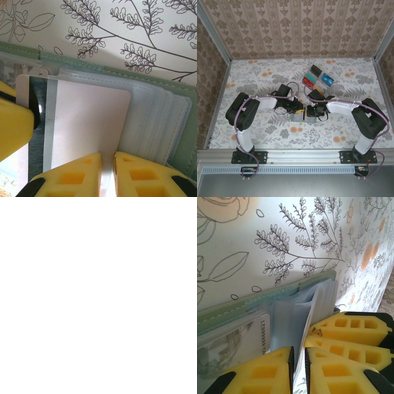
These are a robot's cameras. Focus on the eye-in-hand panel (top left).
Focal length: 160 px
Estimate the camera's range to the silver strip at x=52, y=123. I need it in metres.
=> I'd say 0.102 metres.
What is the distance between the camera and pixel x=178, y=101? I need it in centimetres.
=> That's 7.7 centimetres.
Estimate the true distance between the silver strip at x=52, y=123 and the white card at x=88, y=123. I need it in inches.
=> Roughly 1.0 inches.
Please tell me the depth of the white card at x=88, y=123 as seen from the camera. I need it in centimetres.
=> I'd estimate 9.4 centimetres.
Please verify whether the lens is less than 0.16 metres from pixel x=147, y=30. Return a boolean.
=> True
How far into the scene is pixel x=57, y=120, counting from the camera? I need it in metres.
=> About 0.100 metres.
